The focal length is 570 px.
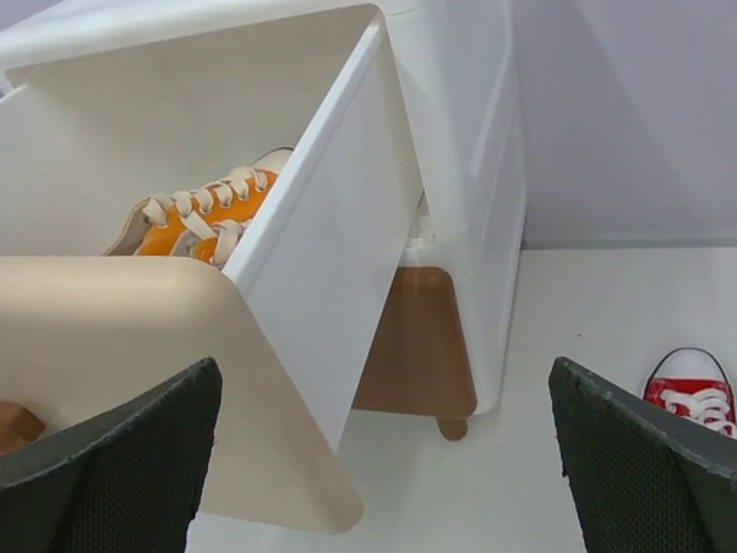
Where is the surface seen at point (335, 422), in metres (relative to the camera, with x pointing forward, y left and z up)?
(0.289, 0.016, -0.075)

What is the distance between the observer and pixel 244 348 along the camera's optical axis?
19.1 centimetres

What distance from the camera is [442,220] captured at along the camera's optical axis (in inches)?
16.22

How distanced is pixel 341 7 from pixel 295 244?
18.1cm

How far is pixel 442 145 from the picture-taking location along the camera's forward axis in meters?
0.376

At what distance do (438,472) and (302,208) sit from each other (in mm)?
445

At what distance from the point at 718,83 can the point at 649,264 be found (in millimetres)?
235

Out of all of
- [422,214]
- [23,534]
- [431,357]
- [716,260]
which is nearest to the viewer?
[23,534]

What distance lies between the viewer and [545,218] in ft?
2.686

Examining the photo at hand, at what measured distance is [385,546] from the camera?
0.560 meters

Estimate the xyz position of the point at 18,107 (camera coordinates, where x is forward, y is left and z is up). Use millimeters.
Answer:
(435, 264, 127)

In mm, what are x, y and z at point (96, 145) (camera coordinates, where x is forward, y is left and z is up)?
(493, 233, 113)

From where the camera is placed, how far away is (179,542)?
0.119 m

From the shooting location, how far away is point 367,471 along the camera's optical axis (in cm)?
62.7

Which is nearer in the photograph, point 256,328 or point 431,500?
point 256,328

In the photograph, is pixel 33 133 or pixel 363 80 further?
pixel 33 133

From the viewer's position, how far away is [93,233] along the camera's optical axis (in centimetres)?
49.3

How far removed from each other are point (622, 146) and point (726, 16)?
17.6 centimetres

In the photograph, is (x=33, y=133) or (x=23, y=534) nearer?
(x=23, y=534)

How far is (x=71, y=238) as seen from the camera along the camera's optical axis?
0.473 meters

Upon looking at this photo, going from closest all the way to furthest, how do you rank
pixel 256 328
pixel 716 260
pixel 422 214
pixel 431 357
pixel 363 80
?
pixel 256 328, pixel 363 80, pixel 422 214, pixel 431 357, pixel 716 260

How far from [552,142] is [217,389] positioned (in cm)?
68.4

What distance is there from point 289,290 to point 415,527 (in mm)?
421
